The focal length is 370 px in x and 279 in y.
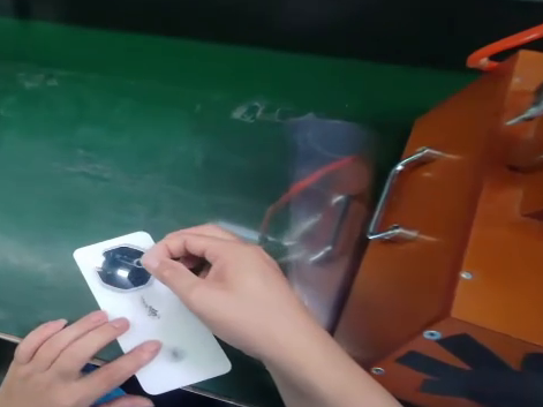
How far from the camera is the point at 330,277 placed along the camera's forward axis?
0.42 meters

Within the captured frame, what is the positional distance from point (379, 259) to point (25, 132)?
0.35 meters

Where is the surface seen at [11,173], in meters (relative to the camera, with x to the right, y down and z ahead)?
(-0.235, -0.048, 0.313)

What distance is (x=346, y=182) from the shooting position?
1.730ft

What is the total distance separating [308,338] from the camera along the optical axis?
0.24 metres

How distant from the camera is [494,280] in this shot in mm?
302

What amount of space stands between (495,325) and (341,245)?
160mm

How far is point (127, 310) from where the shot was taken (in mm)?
292

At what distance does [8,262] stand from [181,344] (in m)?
0.17

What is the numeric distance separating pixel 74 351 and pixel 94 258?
10.5 cm

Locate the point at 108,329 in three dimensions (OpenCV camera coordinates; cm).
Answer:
(-11.1, 13.0, 26.6)

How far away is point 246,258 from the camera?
257 mm

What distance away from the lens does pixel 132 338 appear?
28.3 centimetres

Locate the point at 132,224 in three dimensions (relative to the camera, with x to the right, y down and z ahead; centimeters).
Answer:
(-11.3, 2.3, 33.6)

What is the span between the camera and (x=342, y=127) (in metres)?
0.50

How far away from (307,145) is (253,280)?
259mm

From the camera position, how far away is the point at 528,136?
37.6cm
